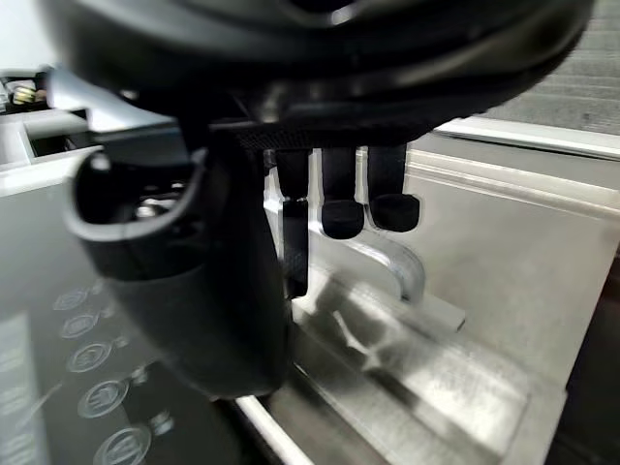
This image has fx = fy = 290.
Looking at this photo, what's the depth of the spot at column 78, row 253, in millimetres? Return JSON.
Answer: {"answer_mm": 193}
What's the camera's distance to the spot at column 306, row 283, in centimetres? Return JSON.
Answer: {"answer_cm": 12.6}
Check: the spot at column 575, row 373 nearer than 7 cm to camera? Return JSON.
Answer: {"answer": false}
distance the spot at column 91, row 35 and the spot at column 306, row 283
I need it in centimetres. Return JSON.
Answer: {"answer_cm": 10.2}
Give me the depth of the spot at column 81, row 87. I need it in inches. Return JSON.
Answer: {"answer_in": 1.9}
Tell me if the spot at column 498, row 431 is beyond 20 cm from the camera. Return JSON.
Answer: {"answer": false}
